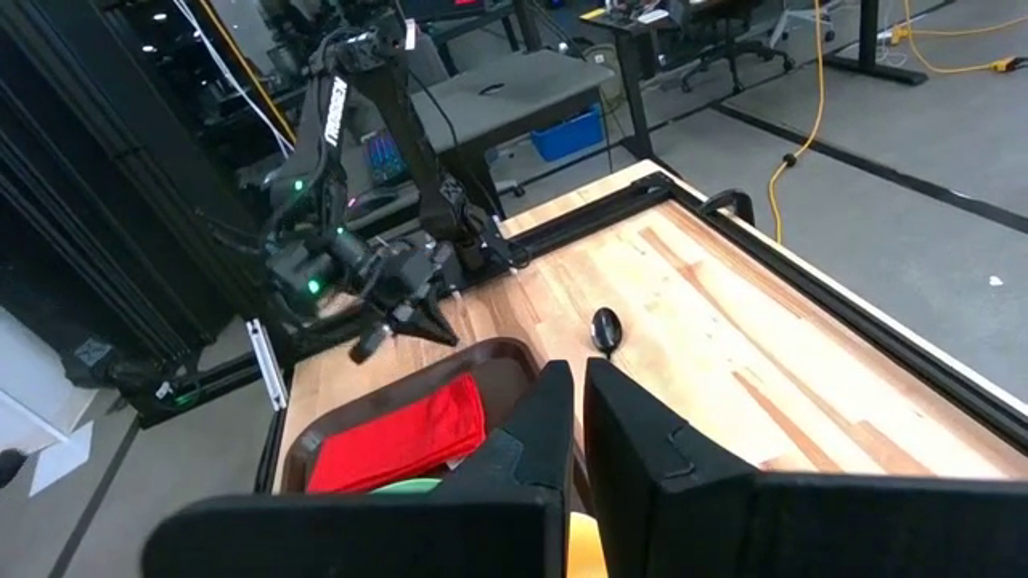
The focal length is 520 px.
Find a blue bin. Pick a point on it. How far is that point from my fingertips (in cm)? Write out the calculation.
Where the fingertips would meet: pixel (575, 380), depth ≈ 10.9 cm
Blue bin: pixel (558, 142), depth ≈ 333.0 cm
Forward = object depth - fingertip depth = 333.0 - 10.9 = 322.1 cm
Right of the fingertips ≈ 20.3 cm
Down from the fingertips ≈ -98.1 cm
Total distance = √(forward² + right² + down²) = √(322.1² + 20.3² + (-98.1)²) = 337.3 cm
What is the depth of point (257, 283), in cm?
82.7
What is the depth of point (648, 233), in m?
0.855
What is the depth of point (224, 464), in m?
2.196
